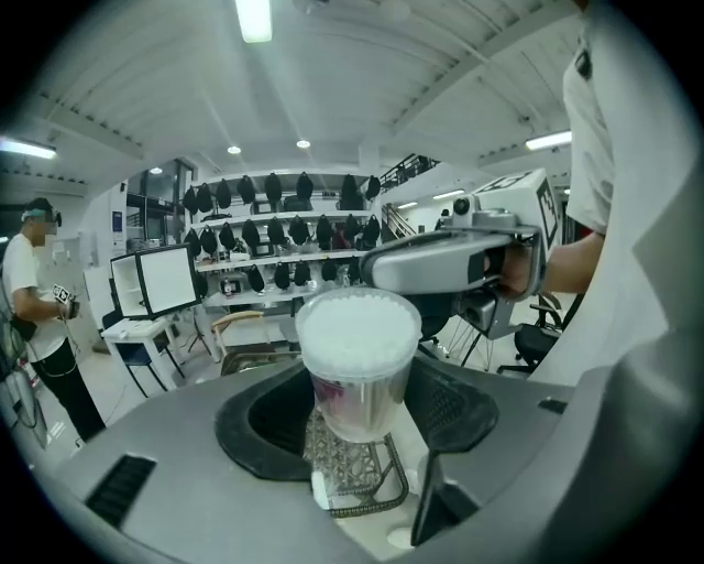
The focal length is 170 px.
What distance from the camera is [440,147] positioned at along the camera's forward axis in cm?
217.7

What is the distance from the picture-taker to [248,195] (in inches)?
50.02

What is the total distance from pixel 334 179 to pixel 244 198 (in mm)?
924

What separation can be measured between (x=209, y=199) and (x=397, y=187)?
5561 mm

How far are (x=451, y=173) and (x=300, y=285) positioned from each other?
15.770 feet

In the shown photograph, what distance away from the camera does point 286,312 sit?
2278 millimetres

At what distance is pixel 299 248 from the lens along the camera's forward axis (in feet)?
5.62

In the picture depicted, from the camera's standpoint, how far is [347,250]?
1730mm

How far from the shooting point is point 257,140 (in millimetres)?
1745

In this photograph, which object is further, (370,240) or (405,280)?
(370,240)

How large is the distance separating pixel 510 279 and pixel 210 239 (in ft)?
6.16

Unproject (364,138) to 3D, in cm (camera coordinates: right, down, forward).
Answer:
(12.1, -199.8, 192.7)

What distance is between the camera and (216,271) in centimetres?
150.1

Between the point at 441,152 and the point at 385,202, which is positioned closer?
the point at 441,152

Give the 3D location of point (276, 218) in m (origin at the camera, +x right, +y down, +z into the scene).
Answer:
(-0.726, -0.560, 1.387)

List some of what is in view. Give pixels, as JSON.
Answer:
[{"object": "container", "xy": [358, 362]}]

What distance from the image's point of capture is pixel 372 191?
1.55m

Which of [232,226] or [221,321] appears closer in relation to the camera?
[221,321]
